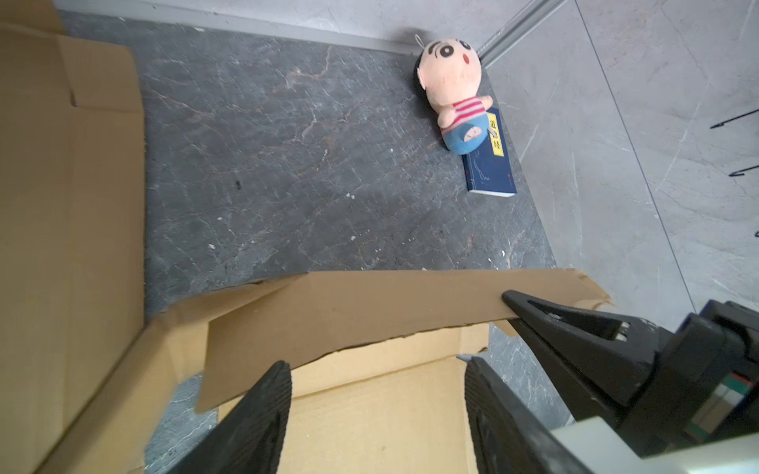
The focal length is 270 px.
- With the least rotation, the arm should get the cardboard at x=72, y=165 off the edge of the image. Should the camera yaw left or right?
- Right
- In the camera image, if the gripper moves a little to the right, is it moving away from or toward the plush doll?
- Toward
